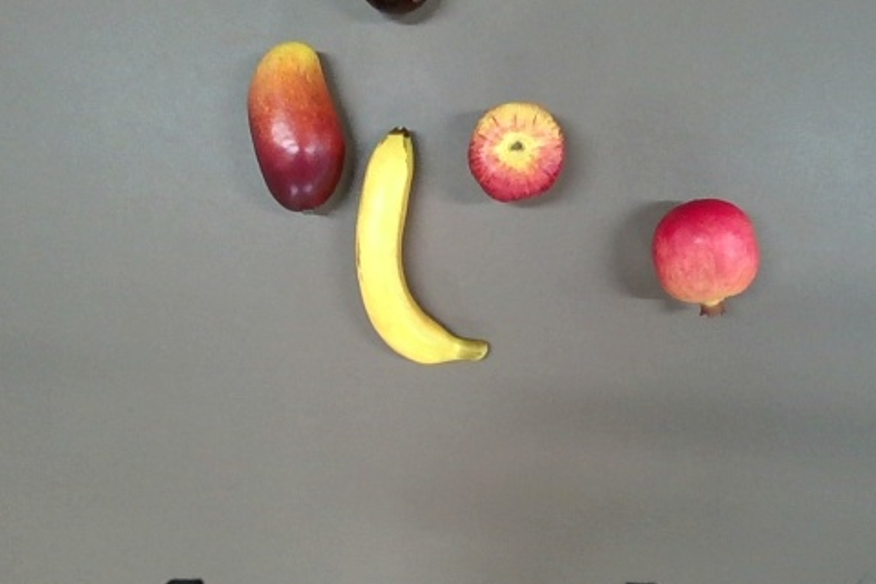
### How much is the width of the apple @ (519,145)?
Approx. 6.7 cm

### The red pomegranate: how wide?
Approx. 7.6 cm

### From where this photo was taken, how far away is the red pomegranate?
Approx. 49.7 cm

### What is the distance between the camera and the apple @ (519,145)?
Approx. 49.2 cm

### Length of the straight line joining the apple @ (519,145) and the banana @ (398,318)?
Approx. 15.9 cm

